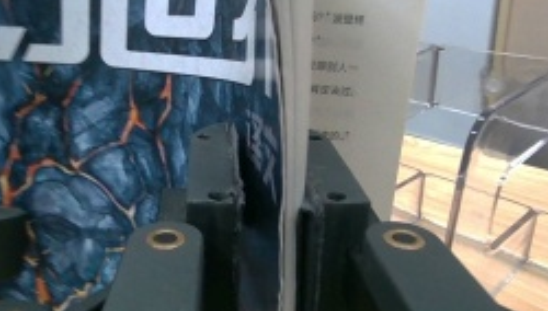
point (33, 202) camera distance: 14.2 centimeters.
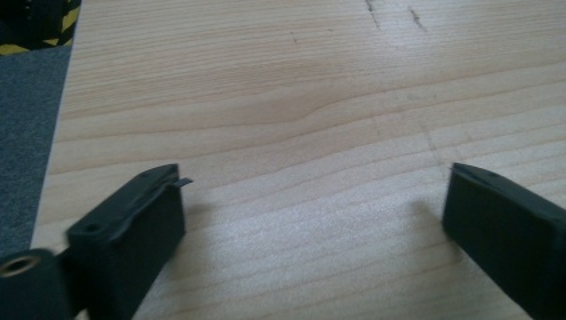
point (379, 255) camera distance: 9.5 centimeters.
